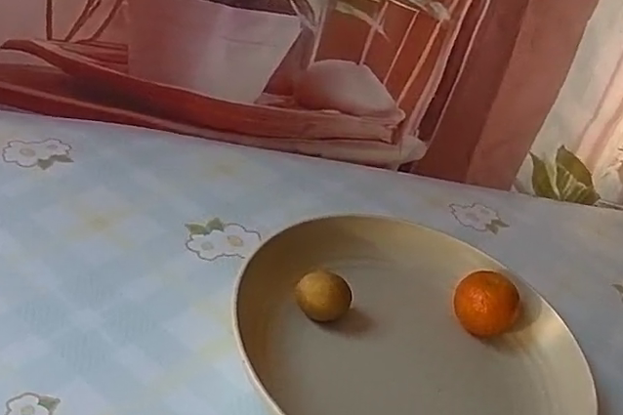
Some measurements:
Question: Starting at the small brown-yellow fruit at (324, 294) and applying the offset to the orange at (487, 303) twice, on which side of the orange at (487, 303) do you land, right or left?
Answer: Right

Question: Would pulling the orange at (487, 303) toward the small brown-yellow fruit at (324, 294) mean dragging it to the left in the image?
Answer: Yes

